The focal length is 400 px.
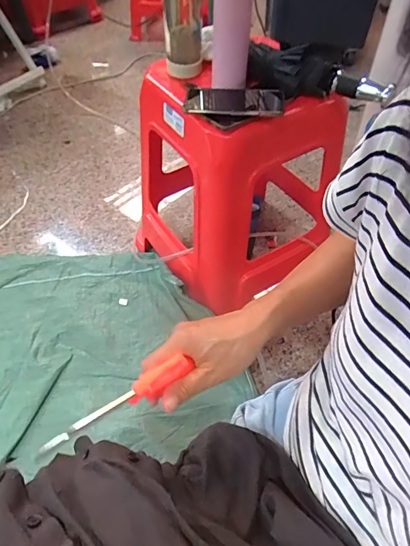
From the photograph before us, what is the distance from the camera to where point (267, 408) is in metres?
0.490

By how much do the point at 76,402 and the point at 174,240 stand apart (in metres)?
0.455

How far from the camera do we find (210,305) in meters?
0.881

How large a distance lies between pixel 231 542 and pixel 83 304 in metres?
0.746

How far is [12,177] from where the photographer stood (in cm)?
126.0

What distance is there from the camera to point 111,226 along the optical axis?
115.6 centimetres

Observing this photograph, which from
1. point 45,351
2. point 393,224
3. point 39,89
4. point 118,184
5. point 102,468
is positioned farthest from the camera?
point 39,89

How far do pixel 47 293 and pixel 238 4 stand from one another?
0.770 meters

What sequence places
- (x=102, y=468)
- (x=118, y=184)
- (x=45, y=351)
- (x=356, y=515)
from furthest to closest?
1. (x=118, y=184)
2. (x=45, y=351)
3. (x=102, y=468)
4. (x=356, y=515)

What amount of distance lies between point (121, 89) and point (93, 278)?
87.3 cm

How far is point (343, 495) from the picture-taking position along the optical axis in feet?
1.138

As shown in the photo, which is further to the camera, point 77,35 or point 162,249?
point 77,35

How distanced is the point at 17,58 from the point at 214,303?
55.39 inches

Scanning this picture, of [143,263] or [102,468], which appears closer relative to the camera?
[102,468]

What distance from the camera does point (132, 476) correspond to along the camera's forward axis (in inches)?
14.78

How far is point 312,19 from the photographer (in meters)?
1.502

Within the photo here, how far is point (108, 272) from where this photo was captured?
41.26 inches

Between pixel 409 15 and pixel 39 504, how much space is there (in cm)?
99.4

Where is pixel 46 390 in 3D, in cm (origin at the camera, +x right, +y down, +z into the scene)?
(-34.9, 25.8, 86.5)

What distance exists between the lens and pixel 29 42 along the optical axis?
159.3 cm

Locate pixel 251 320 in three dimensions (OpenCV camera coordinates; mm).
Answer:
(46, 47, 390)

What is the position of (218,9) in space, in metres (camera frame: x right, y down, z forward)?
(0.019, -0.383, 0.584)

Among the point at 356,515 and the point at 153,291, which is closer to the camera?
the point at 356,515
